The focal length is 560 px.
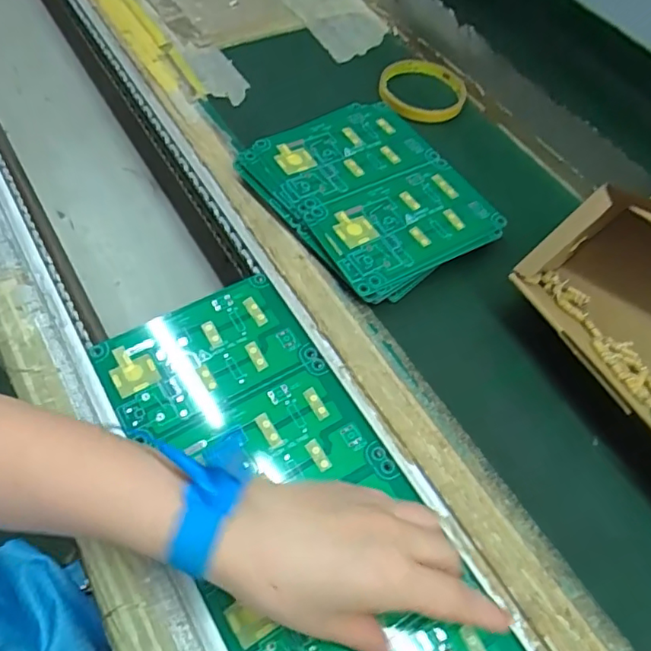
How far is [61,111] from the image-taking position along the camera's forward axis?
2.269 ft

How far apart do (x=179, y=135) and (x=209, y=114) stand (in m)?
0.03

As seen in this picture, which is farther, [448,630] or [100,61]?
[100,61]

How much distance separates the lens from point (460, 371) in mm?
400

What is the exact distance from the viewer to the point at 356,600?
258 millimetres

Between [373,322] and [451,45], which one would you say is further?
[451,45]

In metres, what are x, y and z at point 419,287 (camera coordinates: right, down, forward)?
(0.070, -0.029, 0.419)

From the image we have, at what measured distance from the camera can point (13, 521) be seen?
0.28 metres

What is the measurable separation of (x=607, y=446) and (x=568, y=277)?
0.13 m

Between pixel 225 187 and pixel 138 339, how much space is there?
0.15m

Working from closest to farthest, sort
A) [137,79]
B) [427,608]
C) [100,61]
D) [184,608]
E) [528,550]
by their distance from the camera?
[427,608], [184,608], [528,550], [137,79], [100,61]

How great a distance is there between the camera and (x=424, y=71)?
1.823ft

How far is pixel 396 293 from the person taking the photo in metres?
0.41

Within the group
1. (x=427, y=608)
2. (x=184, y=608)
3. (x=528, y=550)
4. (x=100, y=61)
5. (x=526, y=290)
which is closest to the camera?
(x=427, y=608)

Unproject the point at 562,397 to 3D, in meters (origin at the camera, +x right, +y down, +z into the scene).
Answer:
(0.164, 0.050, 0.388)

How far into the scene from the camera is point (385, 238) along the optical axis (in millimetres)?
415

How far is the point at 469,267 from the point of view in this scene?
42.7 cm

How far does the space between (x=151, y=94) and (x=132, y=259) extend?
0.16m

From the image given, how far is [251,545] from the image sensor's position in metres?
0.25

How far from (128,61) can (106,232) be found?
0.17 meters

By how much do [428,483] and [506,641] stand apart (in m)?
0.09

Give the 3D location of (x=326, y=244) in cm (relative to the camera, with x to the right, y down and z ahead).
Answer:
(0.1, -5.9, 41.0)
